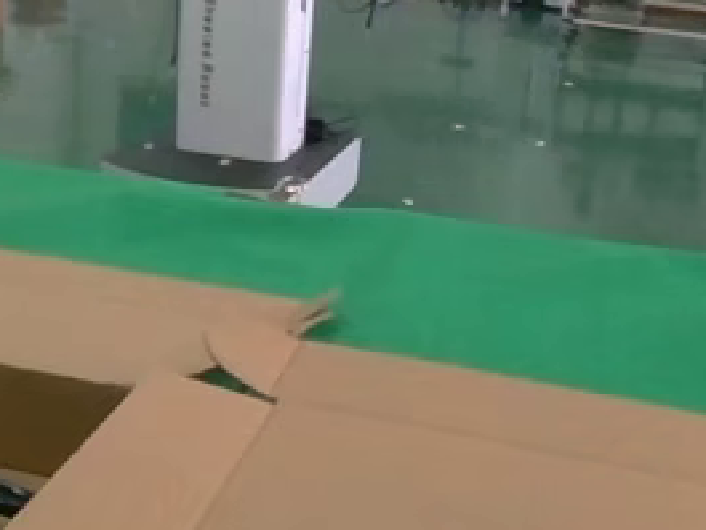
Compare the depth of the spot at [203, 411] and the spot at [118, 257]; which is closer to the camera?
spot at [203, 411]
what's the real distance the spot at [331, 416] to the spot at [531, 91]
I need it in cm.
437.8
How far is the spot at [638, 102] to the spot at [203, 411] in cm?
450.7
